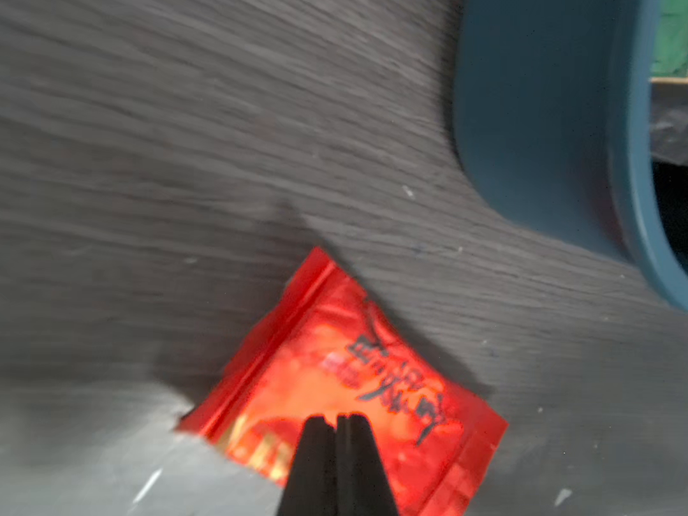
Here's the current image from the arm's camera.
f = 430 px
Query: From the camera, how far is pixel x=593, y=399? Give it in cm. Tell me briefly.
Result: Looking through the camera, pixel x=593, y=399 is about 21.1 cm away.
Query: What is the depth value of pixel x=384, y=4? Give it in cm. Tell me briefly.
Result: Pixel x=384, y=4 lies at roughly 11.7 cm from the camera.
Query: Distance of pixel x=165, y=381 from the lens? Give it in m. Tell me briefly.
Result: Along the camera's viewing axis, pixel x=165, y=381 is 0.112 m out.
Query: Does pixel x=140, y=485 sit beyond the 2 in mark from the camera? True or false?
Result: True.
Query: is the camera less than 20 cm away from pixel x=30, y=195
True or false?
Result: True.
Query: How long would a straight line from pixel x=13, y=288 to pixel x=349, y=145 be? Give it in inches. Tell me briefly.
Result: The distance from pixel x=13, y=288 to pixel x=349, y=145 is 3.5 in.
